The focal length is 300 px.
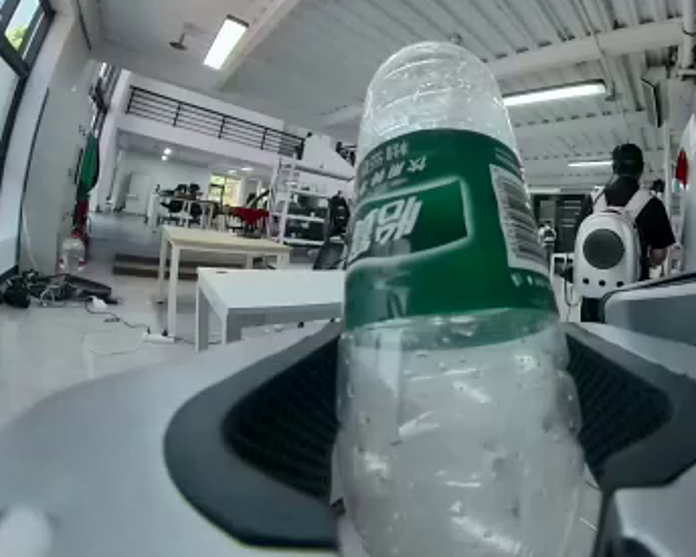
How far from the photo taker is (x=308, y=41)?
262.0 centimetres

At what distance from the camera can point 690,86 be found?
1.135 meters

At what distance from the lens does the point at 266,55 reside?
3.072 metres

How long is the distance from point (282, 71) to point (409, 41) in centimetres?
193.3

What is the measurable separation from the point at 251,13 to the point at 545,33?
107.40 inches

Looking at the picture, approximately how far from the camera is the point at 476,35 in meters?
1.898

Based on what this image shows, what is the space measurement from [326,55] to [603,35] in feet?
9.353

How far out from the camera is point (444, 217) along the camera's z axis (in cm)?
7.4

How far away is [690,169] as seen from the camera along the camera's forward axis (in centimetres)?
56.4

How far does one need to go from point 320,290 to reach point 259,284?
9.34 inches

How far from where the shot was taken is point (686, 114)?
1.544m

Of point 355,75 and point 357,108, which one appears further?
point 357,108

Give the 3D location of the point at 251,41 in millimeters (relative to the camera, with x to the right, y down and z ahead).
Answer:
(-1110, -2179, 2476)

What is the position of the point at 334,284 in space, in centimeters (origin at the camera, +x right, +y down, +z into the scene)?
(-5.9, 2.8, 144.8)

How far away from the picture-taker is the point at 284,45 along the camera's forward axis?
9.094 feet

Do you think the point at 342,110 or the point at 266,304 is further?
the point at 342,110

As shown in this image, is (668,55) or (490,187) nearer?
(490,187)
